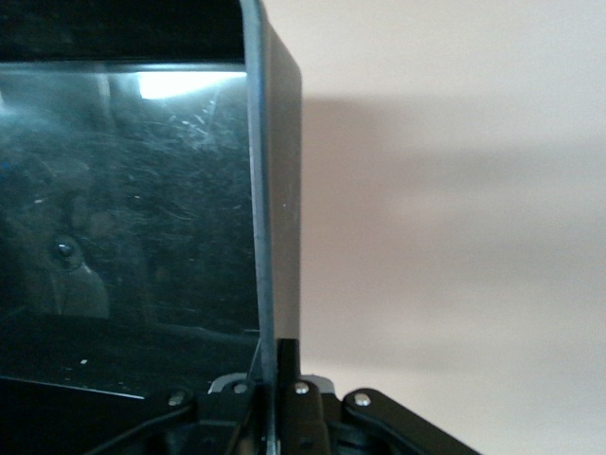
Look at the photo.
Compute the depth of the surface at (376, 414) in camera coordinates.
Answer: around 4.1 inches
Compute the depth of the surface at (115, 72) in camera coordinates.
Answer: around 8.5 inches
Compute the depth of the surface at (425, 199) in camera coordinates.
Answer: around 12.2 inches
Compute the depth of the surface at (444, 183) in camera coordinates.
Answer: around 12.0 inches
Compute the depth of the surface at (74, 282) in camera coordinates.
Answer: around 10.5 inches
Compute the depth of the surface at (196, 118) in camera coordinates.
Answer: around 8.5 inches
